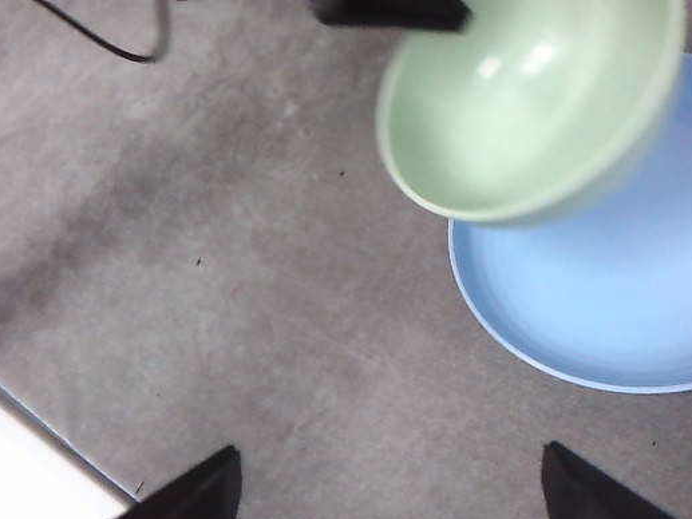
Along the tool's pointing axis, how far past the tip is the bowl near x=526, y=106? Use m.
0.219
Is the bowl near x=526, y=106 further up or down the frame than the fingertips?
up
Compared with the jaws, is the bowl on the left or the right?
right
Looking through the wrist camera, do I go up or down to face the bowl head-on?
up
